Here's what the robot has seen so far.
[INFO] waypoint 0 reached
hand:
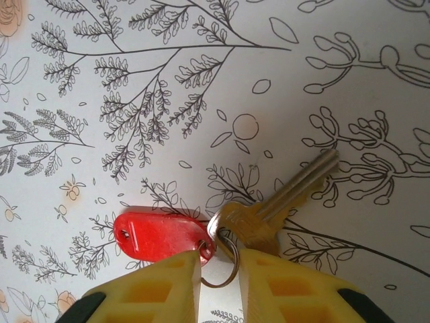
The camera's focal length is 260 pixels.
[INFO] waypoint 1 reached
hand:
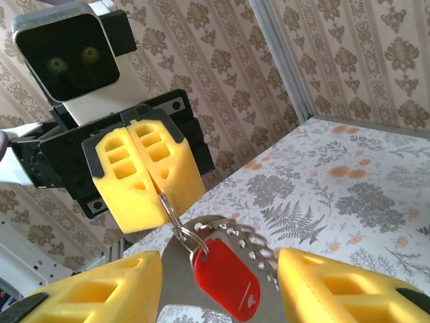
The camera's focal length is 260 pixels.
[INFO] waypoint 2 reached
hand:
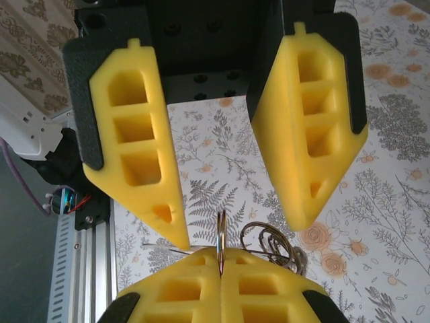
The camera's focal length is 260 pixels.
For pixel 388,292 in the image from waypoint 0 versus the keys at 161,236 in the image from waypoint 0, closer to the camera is pixel 388,292 in the image from waypoint 0.
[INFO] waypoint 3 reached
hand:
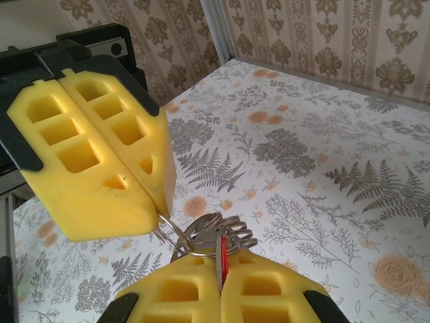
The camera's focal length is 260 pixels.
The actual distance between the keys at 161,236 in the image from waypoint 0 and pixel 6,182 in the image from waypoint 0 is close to 11.4cm.
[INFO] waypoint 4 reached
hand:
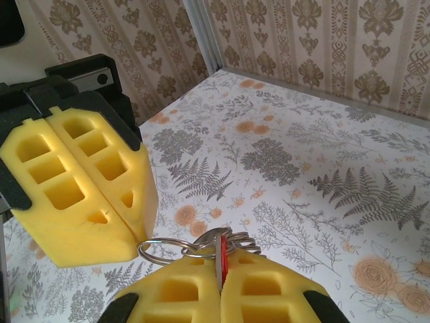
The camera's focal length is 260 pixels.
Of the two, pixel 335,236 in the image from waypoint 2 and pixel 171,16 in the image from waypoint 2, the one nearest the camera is pixel 171,16 in the image from waypoint 2.
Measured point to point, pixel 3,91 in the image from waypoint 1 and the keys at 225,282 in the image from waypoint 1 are 75.7cm apart.
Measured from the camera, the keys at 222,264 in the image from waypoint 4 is 7.6cm away.
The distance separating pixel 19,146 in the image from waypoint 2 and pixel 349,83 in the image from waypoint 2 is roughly 45.1cm.
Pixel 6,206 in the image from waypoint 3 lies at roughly 63.7cm from the camera.
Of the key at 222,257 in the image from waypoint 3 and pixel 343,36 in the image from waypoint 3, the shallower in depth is the key at 222,257 in the image from waypoint 3.
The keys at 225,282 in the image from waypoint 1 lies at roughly 12.3cm from the camera.
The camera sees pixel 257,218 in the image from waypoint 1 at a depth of 58.2cm.
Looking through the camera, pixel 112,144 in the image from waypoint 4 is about 10.7cm away.
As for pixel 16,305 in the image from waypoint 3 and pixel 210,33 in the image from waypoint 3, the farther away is pixel 210,33 in the image from waypoint 3.
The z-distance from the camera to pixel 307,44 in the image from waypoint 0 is 7.6cm.
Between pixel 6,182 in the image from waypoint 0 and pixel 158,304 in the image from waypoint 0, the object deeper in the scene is pixel 6,182 in the image from waypoint 0.
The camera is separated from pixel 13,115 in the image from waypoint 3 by 8.6cm.
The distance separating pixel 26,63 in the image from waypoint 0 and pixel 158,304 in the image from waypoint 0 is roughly 13.5cm.
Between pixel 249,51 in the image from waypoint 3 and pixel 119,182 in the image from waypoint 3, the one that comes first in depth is pixel 119,182 in the image from waypoint 3.
